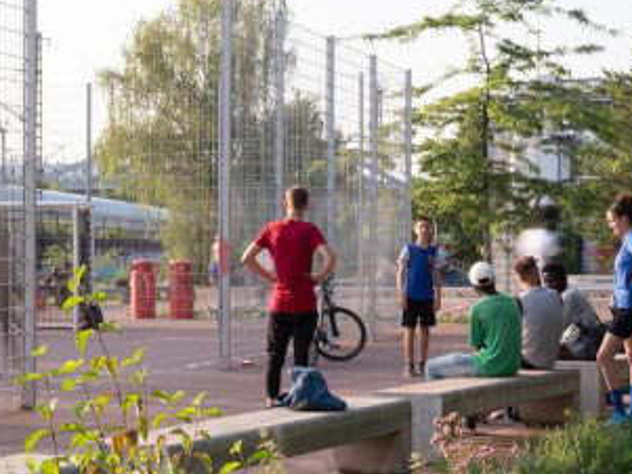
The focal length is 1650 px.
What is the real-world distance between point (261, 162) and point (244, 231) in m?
1.05

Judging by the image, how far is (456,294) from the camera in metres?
48.6

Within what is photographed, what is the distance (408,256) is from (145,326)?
1303 centimetres

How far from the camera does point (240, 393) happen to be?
51.5ft

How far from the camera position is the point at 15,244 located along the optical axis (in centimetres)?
1369

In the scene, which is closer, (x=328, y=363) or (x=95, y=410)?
(x=95, y=410)

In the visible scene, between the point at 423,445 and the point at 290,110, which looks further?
the point at 290,110

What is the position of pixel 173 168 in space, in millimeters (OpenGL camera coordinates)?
(-1807, 860, -20984)

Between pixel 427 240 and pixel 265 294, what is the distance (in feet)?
15.4

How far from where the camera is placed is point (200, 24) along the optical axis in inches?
1601

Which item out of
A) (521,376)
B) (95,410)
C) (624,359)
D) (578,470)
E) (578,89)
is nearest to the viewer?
(95,410)

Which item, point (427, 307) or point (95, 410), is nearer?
point (95, 410)

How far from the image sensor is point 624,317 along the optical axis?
1291cm

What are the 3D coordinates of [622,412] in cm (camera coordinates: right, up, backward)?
(237, -135, -1273)

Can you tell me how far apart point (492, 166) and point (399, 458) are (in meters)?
19.4

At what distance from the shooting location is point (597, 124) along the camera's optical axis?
94.7ft

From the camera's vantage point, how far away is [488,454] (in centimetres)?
576

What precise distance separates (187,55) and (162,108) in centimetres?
1710

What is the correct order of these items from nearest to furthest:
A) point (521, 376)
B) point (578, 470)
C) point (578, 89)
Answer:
point (578, 470) → point (521, 376) → point (578, 89)

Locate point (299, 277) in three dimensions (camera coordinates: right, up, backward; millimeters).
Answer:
(-125, -305, -12279)

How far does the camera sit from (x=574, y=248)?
262ft

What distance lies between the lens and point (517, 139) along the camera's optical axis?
30418mm

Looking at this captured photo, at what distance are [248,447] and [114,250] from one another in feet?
78.3
